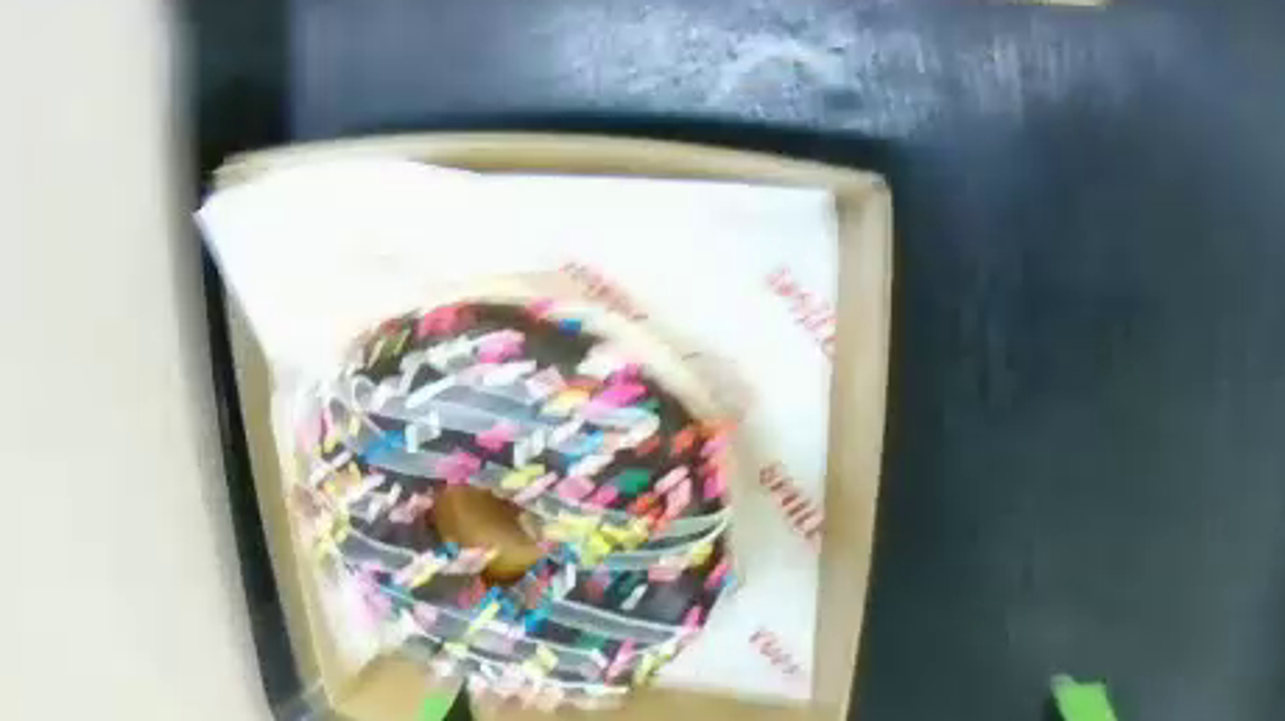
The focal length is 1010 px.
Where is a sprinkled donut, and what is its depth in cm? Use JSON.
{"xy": [504, 484], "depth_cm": 19.1}
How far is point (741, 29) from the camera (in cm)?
18.3
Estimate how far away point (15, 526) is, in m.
0.295
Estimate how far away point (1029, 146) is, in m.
0.183
